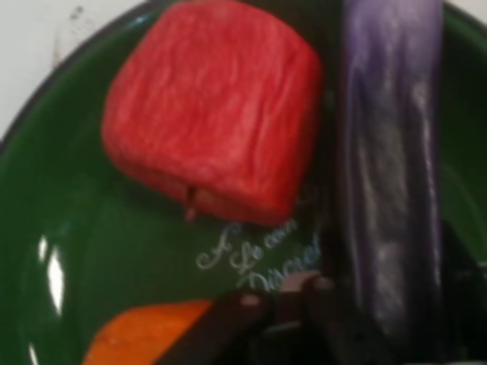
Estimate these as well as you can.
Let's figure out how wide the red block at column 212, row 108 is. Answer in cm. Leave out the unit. 6.8
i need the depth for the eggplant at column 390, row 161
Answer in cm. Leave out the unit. 16.0
